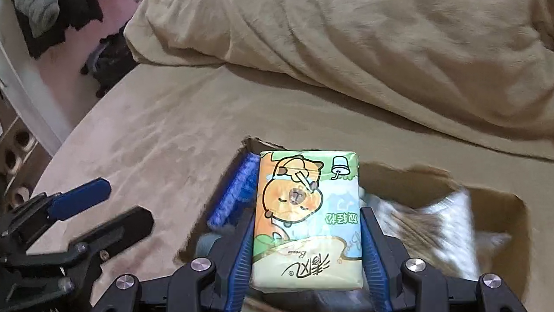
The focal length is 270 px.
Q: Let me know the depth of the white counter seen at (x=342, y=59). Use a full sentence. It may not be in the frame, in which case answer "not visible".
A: not visible
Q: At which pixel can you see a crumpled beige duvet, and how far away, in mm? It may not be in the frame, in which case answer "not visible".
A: (x=397, y=13), 265 millimetres
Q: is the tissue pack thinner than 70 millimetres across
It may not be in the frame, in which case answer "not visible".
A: yes
